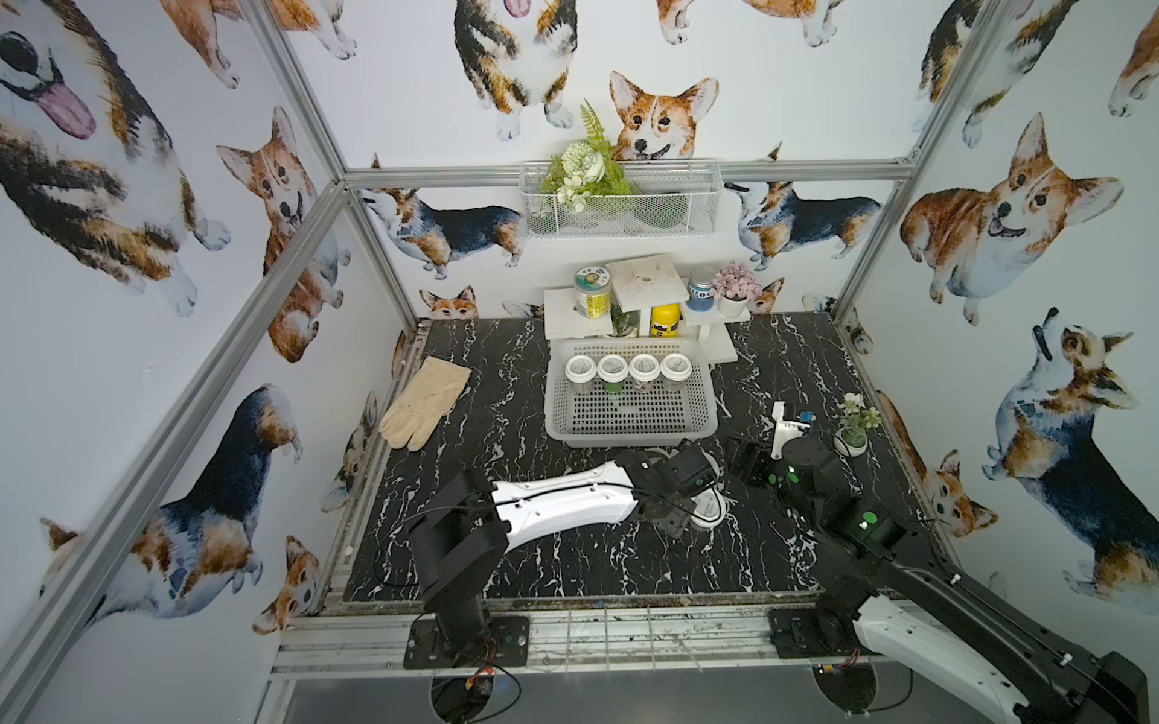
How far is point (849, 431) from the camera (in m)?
0.948
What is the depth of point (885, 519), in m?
0.558
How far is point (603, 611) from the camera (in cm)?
78.4
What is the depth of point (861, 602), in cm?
65.1
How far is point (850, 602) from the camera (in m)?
0.656
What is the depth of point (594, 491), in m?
0.532
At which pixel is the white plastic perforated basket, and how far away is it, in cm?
(600, 392), 106.6 cm
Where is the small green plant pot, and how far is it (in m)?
(625, 323), 1.119 m
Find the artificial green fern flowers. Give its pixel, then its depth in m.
(591, 168), 0.783 m
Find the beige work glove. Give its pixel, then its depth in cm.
(422, 402), 106.2 cm
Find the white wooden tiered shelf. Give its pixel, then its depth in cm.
(652, 288), 98.2 cm
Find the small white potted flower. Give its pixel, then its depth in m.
(853, 437), 0.937 m
